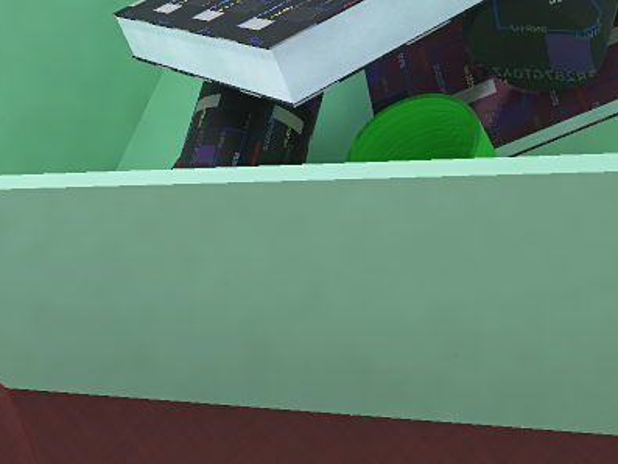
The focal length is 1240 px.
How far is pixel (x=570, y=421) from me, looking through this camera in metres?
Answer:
0.637 m
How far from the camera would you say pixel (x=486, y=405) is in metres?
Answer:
0.652 m
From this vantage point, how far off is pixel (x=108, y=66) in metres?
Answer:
0.934 m
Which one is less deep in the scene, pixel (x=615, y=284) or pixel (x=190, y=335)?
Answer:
Pixel (x=615, y=284)
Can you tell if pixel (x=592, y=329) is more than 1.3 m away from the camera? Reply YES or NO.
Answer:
NO
